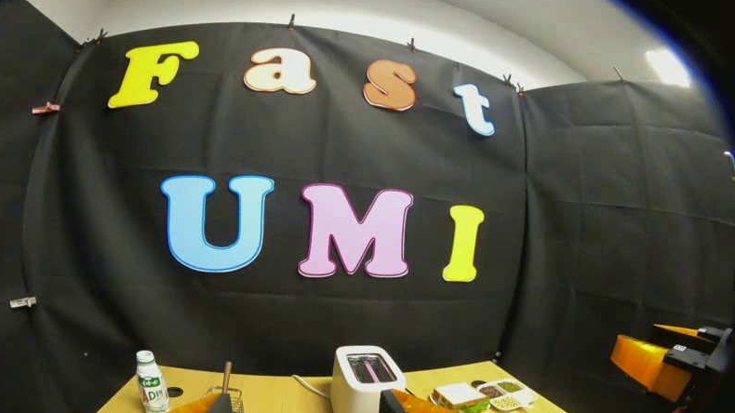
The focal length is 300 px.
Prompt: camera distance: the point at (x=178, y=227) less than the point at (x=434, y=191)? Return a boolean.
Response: true

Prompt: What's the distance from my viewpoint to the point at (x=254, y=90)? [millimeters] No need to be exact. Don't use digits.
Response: eight hundred eighty millimetres

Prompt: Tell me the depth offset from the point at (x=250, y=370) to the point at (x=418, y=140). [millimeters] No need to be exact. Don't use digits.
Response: two hundred forty millimetres

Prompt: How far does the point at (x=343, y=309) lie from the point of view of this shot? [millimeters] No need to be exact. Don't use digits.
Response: eight hundred ninety-five millimetres

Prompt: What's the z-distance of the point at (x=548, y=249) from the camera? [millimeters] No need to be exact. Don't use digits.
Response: one thousand forty-eight millimetres

